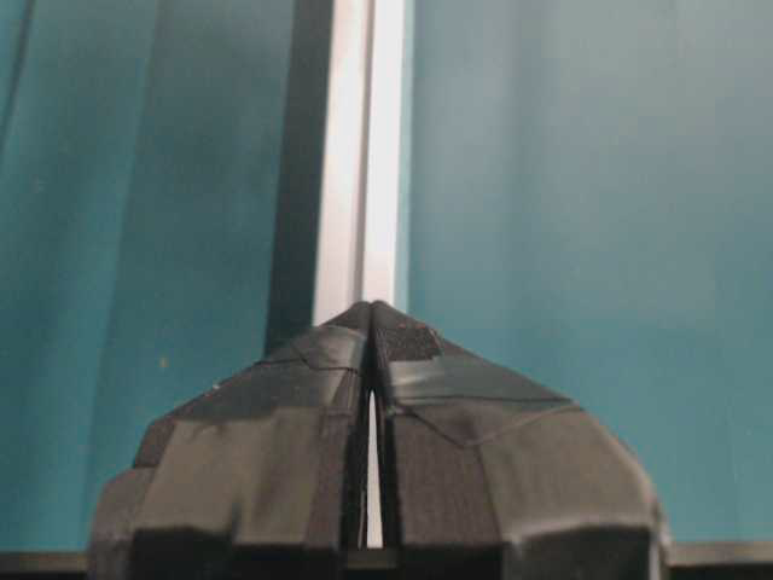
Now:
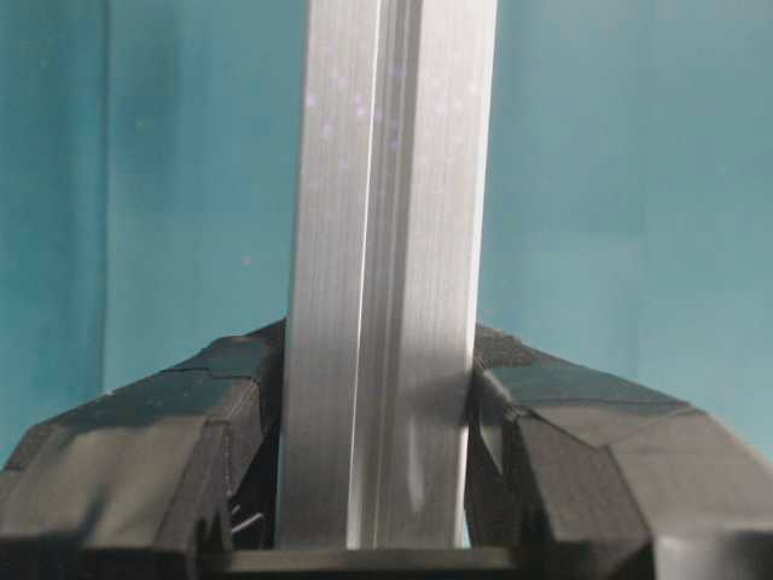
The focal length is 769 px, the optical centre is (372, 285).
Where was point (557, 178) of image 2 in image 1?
[574, 187]
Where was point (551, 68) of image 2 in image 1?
[552, 61]
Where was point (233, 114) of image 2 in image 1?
[135, 104]
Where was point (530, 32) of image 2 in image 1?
[523, 22]
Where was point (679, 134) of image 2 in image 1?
[725, 138]
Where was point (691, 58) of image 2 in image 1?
[724, 55]
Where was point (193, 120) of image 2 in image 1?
[80, 110]
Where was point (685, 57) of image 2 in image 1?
[716, 53]
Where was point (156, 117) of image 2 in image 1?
[29, 107]
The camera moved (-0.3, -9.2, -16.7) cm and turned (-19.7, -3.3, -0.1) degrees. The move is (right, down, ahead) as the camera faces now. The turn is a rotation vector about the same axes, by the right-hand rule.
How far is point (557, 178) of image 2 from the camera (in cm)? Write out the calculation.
In image 1: (574, 187)
Lens distortion: small
Without the rotation = (574, 187) rotated by (19.7, 3.3, 0.1) degrees = (649, -111)
Shift in y = -111 - 178 = -289 px
Pixels from centre = -111 - 285 = -396 px
Depth = (focal length * move down - pixels from centre * move ahead) / shift = (769 * (-9.2) - (-396) * (-16.7)) / (-289) = (-7074.8 - 6613.2) / (-289) = -13688 / (-289) = 47.4 cm
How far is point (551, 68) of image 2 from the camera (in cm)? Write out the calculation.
In image 1: (552, 61)
Lens distortion: small
Without the rotation = (552, 61) rotated by (19.7, 3.3, 0.1) degrees = (639, -280)
Shift in y = -280 - 68 = -348 px
Pixels from centre = -280 - 285 = -565 px
Depth = (focal length * move down - pixels from centre * move ahead) / shift = (769 * (-9.2) - (-565) * (-16.7)) / (-348) = (-7074.8 - 9435.5) / (-348) = -16510.3 / (-348) = 47.4 cm
